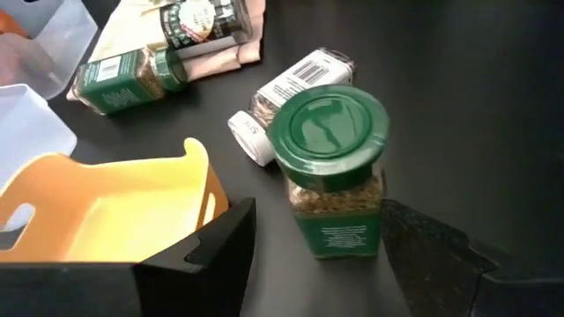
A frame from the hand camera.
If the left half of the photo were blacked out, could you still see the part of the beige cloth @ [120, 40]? no
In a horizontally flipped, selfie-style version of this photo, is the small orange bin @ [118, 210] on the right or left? right
